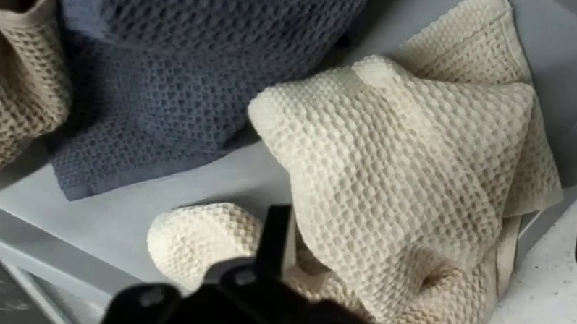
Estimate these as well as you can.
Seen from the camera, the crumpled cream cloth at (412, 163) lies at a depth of 8.7 inches.
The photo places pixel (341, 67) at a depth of 9.6 inches.
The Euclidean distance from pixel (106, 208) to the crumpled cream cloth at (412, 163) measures 7.6 inches.
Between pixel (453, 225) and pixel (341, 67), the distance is 3.5 inches.
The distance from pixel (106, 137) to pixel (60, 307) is 5.5 inches.
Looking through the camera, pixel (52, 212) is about 13.0 inches away.
